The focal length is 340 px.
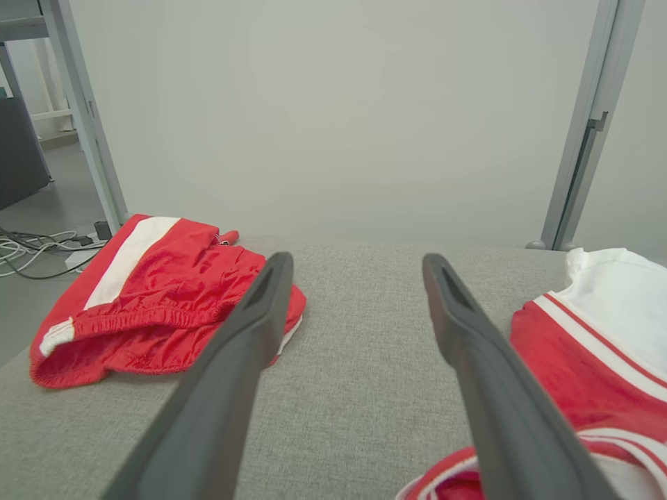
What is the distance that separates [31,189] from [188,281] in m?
1.87

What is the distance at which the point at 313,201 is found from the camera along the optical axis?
0.75 metres

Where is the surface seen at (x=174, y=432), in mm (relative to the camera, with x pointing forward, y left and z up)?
(59, 26, -30)

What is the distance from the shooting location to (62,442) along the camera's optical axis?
0.22 meters

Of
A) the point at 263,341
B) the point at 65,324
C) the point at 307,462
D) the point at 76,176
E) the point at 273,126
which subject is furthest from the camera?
the point at 76,176

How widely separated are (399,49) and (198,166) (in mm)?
491

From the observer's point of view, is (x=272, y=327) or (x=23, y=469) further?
(x=23, y=469)

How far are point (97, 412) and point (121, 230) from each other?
220 mm

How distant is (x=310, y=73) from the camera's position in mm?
627

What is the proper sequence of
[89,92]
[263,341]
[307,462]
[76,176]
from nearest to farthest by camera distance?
1. [263,341]
2. [307,462]
3. [89,92]
4. [76,176]

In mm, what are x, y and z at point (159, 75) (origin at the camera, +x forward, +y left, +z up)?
(696, 349, 351)

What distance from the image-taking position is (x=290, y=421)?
219mm

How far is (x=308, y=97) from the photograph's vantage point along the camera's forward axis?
64.9 cm

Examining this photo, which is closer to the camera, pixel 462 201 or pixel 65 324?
pixel 65 324

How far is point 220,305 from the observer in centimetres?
28.8

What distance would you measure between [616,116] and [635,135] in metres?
0.05

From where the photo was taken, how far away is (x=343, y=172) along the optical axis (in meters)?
0.70

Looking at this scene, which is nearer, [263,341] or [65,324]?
[263,341]

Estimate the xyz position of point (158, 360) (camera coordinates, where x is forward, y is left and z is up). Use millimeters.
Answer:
(267, 131, -83)

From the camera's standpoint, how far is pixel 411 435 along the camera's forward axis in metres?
0.20

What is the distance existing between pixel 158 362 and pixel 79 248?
1.26m

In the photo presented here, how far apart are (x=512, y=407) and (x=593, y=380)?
0.645 feet

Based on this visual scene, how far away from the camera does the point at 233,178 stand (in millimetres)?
773
